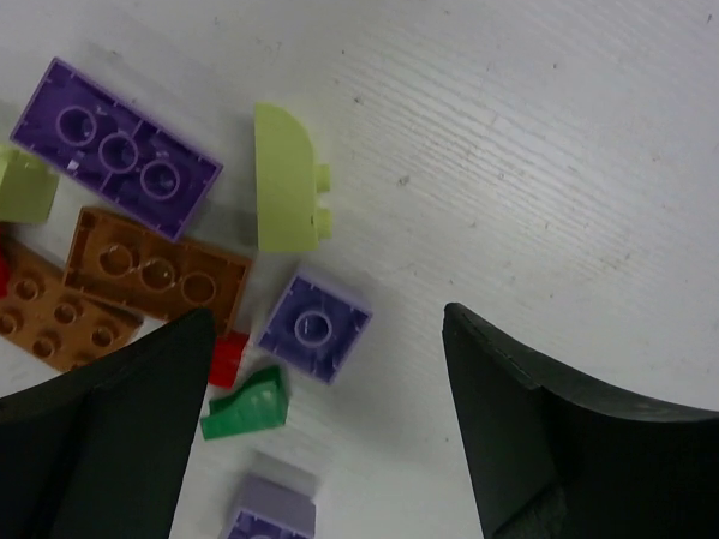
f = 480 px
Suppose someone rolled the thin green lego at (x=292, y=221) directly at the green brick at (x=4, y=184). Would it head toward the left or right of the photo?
left
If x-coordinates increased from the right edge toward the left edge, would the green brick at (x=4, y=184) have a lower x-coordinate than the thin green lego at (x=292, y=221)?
no
